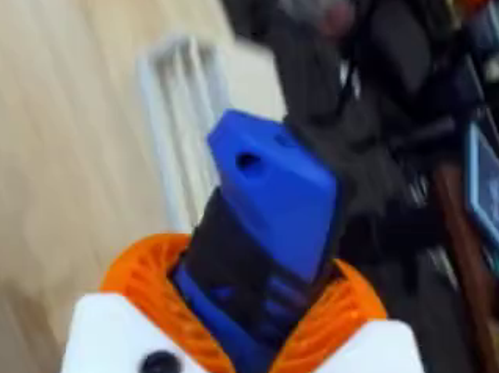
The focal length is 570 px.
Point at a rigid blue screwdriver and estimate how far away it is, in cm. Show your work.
Position in the image: (259, 251)
Endpoints: (191, 241), (320, 274)
Span in the image = sqrt((320 - 191)^2 + (274 - 241)^2) = 133 px
Physical span: about 3.9 cm
Depth = focal length * physical span / span in the image = 570 * 3.9 / 133 = 16.7 cm
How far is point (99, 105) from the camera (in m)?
0.39
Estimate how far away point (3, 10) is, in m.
0.35
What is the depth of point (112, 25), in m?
0.42
